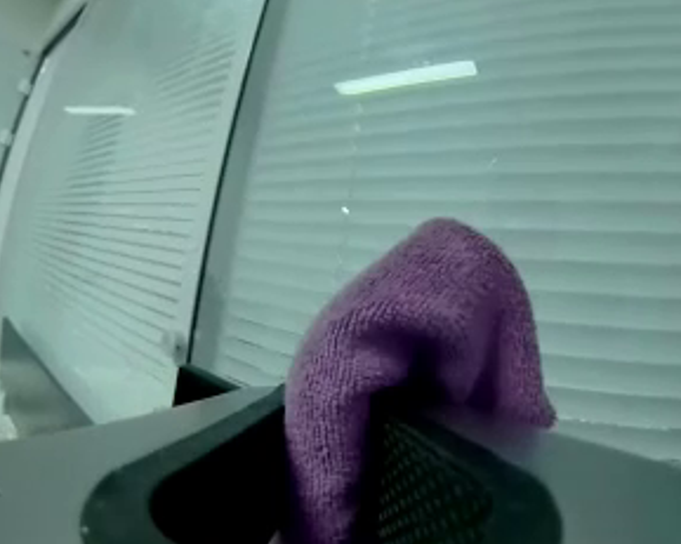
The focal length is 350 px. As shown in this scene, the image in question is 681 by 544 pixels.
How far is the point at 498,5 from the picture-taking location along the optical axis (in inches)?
10.15

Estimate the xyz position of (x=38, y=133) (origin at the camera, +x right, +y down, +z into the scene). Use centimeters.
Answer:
(-114.6, -47.7, 102.9)

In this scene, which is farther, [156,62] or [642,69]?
[156,62]

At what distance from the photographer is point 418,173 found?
0.287 meters

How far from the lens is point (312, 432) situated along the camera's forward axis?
9.2cm

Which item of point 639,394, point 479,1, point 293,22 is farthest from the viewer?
point 293,22

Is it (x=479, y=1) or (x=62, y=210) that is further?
(x=62, y=210)

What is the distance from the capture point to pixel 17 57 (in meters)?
1.480

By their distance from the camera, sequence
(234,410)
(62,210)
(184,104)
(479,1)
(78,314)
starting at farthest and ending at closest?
(62,210) → (78,314) → (184,104) → (479,1) → (234,410)

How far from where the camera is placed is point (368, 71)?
0.323m

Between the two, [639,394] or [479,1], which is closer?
[639,394]

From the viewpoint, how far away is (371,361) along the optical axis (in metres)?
0.092

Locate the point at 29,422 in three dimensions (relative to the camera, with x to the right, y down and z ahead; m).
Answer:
(-0.650, 0.352, 0.606)

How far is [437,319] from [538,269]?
187 mm

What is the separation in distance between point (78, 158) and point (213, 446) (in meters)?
0.928

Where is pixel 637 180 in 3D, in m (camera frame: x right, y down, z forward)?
(0.208, -0.055, 0.202)

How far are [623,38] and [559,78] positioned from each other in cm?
6.7

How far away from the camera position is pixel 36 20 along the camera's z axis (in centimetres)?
150.0

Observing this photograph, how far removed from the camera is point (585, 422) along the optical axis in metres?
0.211

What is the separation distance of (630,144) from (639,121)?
2.1cm

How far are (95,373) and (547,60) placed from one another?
2.376ft

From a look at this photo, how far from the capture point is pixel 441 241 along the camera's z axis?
3.76 inches

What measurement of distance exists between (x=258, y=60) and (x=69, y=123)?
0.799m
